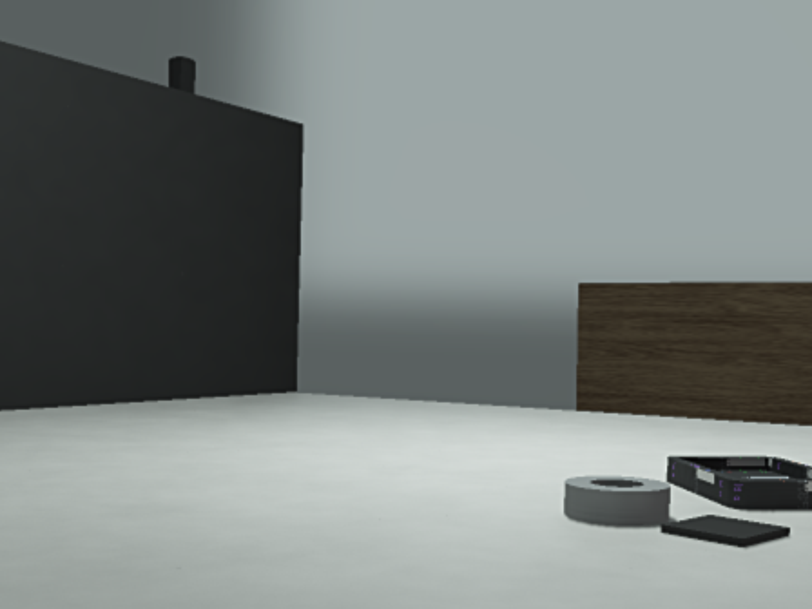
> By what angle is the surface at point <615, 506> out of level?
about 90 deg
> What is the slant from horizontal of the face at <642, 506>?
about 90 deg
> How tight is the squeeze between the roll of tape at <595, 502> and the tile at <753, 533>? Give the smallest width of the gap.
about 1.6 centimeters
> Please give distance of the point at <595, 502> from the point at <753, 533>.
about 8.9 centimeters
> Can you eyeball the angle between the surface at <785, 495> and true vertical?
about 0 deg
